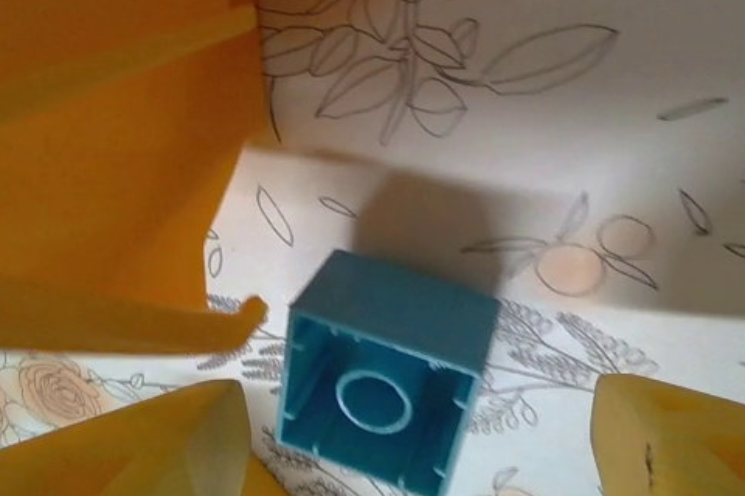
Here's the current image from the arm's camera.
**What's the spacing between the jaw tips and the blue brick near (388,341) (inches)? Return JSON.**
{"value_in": 0.5}

